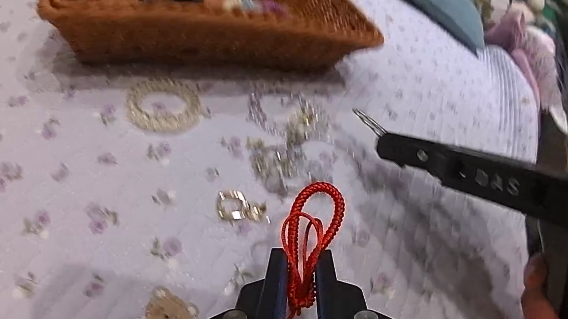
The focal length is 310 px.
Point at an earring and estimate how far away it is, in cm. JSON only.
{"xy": [238, 209], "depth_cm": 16.2}
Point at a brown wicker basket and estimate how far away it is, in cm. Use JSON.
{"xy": [210, 36], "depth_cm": 19.2}
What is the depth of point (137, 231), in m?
0.13
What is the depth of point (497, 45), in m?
0.74
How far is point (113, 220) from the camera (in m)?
0.13
